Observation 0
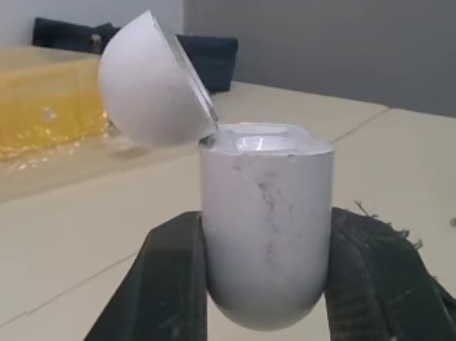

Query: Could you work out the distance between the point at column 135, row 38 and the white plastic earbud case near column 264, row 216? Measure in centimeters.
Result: Roughly 3.5 cm.
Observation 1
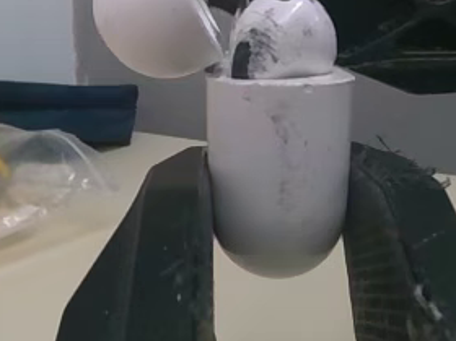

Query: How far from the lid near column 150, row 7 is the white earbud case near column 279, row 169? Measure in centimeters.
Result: The distance is about 2.8 cm.
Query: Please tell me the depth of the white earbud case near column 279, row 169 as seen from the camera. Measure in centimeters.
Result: Around 8.2 cm.
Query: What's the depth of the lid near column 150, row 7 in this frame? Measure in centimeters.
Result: Its depth is about 8.4 cm.
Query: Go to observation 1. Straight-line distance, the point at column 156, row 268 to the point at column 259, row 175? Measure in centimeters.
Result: The distance is about 2.0 cm.
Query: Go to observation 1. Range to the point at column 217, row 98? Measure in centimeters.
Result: The depth is 8.3 cm.
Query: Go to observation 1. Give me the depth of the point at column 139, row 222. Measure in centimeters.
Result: The camera is 7.7 cm from the point at column 139, row 222.
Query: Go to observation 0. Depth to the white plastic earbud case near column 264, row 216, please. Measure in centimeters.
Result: About 8.2 cm.
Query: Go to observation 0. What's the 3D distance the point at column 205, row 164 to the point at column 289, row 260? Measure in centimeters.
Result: My estimate is 1.9 cm.
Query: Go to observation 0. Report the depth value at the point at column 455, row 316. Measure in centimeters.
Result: About 6.8 cm.
